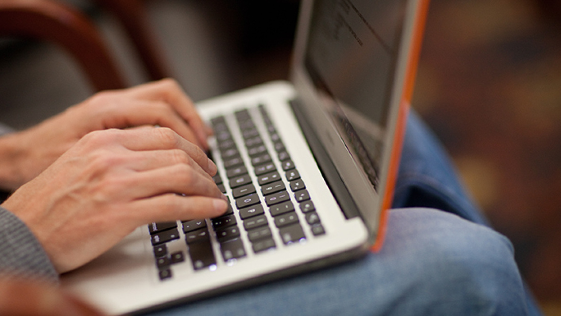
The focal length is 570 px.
> Range to the laptop keyboard? Measure in centimeters.
41.1
> Along the viewing direction, how far away is the laptop hinge? Measure in centimeters.
43.9
